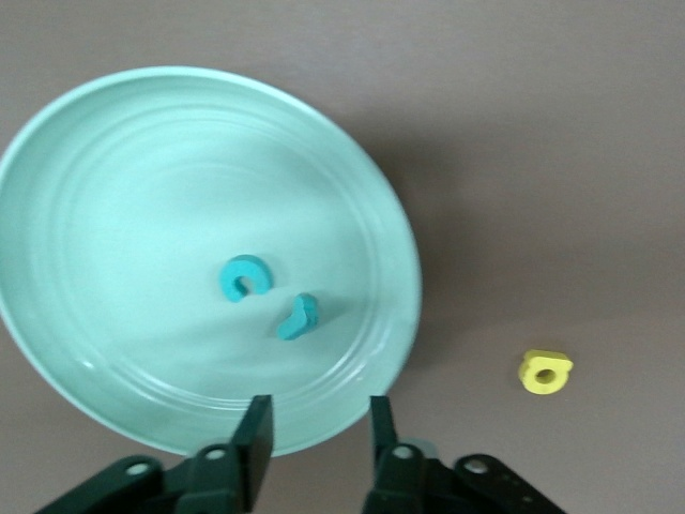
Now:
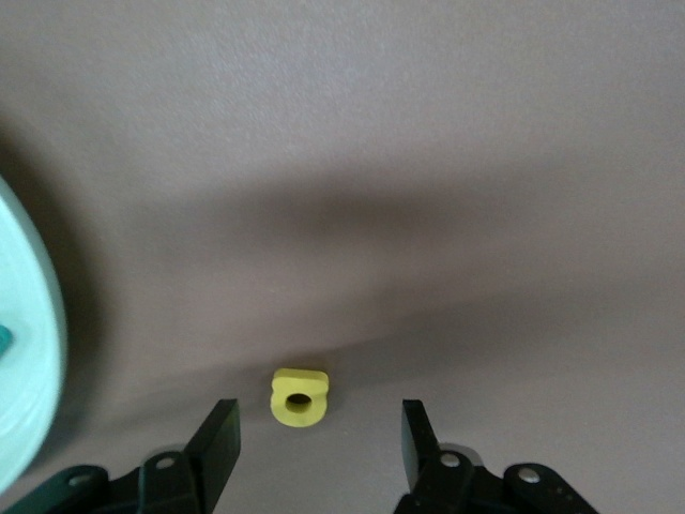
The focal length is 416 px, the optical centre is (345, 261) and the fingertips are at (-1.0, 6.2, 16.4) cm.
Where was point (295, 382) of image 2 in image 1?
[546, 360]
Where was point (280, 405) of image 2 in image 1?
[531, 377]
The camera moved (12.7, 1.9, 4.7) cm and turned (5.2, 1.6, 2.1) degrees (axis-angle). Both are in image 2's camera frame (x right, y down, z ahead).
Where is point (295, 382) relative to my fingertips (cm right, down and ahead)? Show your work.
In image 1: (546, 360)
Lens distortion: small
With the camera's turn undone = (546, 360) rotated by (-5.2, -1.6, -2.1) degrees = (541, 392)
Shift in x = 541 - 295 = 246 px
Pixels from centre = 541 - 345 = 196 px
Depth = (focal length * move right - pixels from centre * move ahead) / shift = (416 * 12.7 - 196 * 4.7) / 246 = (5283.2 - 921.2) / 246 = 4362 / 246 = 17.7 cm
Right of the camera = (x - centre x) * depth / focal length = (295 - 345) * 17.7 / 416 = -2.1 cm
Down from the camera = (y - centre y) * depth / focal length = (382 - 261) * 17.7 / 416 = 5.1 cm
From the fingertips = (right, down, depth) - fingertips = (-2.1, 5.1, 17.7) - (-1.0, 6.2, 16.4) = (-1.1, -1.1, 1.3) cm
Between the fingers? maybe
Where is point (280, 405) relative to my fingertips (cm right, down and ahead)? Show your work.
In image 1: (531, 377)
Lens distortion: small
With the camera's turn undone = (531, 377) rotated by (-5.2, -1.6, -2.1) degrees = (527, 410)
Shift in x = 527 - 280 = 247 px
Pixels from centre = 527 - 345 = 182 px
Depth = (focal length * move right - pixels from centre * move ahead) / shift = (416 * 12.7 - 182 * 4.7) / 247 = (5283.2 - 855.4) / 247 = 4427.8 / 247 = 17.9 cm
Right of the camera = (x - centre x) * depth / focal length = (280 - 345) * 17.9 / 416 = -2.8 cm
Down from the camera = (y - centre y) * depth / focal length = (405 - 261) * 17.9 / 416 = 6.2 cm
From the fingertips = (right, down, depth) - fingertips = (-2.8, 6.2, 17.9) - (-1.0, 6.2, 16.4) = (-1.8, 0.0, 1.5) cm
Between the fingers? maybe
